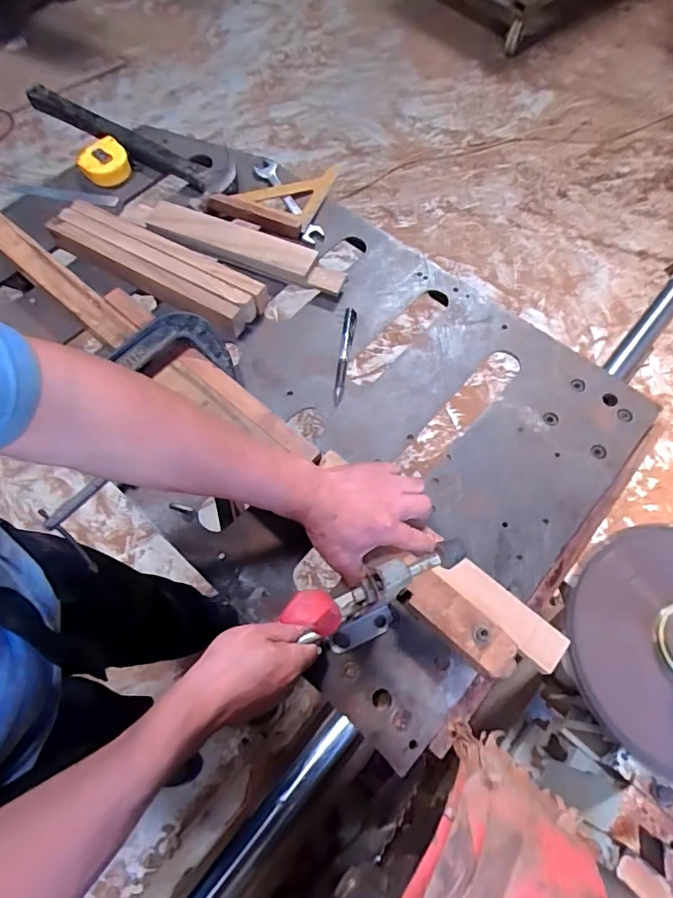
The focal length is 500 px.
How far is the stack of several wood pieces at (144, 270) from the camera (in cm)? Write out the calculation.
Edges: (61, 210), (256, 318)
Real size parallel to the image plane ≈ 29.6 cm
Size in pixels = √((256 - 61)² + (318 - 210)²) = 223 px
Depth = focal length × real size / size in pixels = 500 × 29.6 / 223 = 66.4 cm
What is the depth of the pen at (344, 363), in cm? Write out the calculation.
Edges: (352, 308), (336, 406)
Real size parallel to the image plane ≈ 12.7 cm
Size in pixels = √((352 - 336)² + (406 - 308)²) = 99 px
Depth = focal length × real size / size in pixels = 500 × 12.7 / 99 = 64.1 cm
